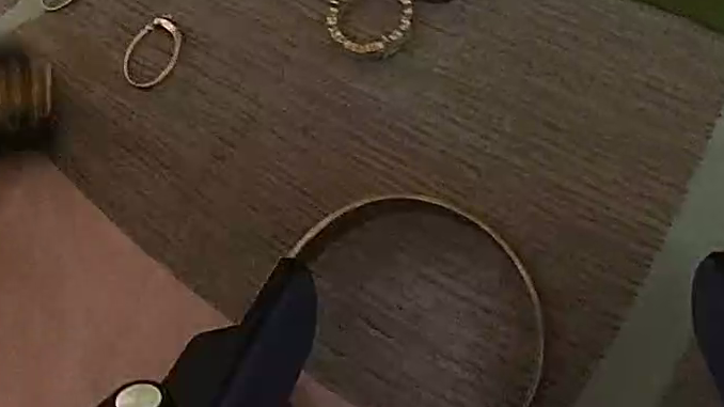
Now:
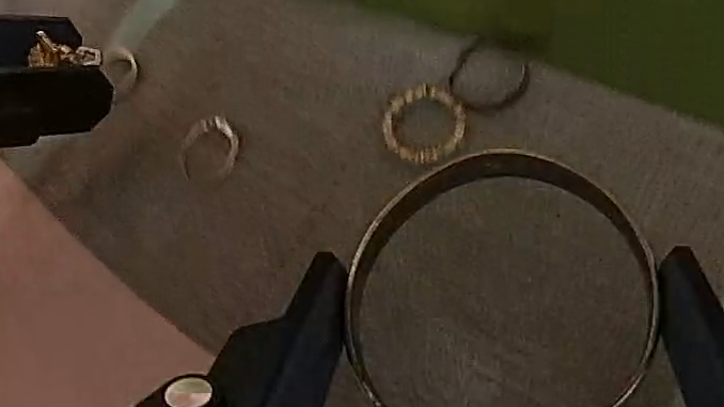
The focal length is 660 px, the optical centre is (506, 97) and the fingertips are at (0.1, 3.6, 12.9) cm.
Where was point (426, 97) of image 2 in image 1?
out of view
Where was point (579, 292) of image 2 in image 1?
[524, 187]
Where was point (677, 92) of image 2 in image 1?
out of view
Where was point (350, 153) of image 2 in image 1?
[294, 47]
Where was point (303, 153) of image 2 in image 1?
[247, 49]
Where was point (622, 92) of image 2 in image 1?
out of view
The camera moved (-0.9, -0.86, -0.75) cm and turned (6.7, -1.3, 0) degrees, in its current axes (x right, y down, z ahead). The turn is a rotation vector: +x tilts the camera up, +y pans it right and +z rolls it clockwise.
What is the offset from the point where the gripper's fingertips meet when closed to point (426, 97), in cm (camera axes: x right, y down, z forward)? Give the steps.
Match in image 1: out of view, so can't triangulate
Estimated depth ~ 17.8 cm
Right of the camera = (x - centre x) * depth / focal length = (426 - 506) * 17.8 / 660 = -2.2 cm
Down from the camera = (y - centre y) * depth / focal length = (97 - 97) * 17.8 / 660 = 0.0 cm
Offset = (right, down, depth) - fingertips = (-2.2, 0.0, 17.8) - (0.1, 3.6, 12.9) = (-2.3, -3.6, 4.9) cm
Is that point where the fingertips would close? no
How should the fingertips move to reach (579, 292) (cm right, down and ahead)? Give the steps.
Match in image 1: (524, 187)
Lens distortion: too large to triangulate
Estimated depth ~ 14.8 cm
Right of the camera = (x - centre x) * depth / focal length = (579 - 506) * 14.8 / 660 = 1.6 cm
Down from the camera = (y - centre y) * depth / focal length = (292 - 97) * 14.8 / 660 = 4.4 cm
Offset = (right, down, depth) - fingertips = (1.6, 4.4, 14.8) - (0.1, 3.6, 12.9) = (1.5, 0.8, 1.9) cm
Is that point where the fingertips would close? no
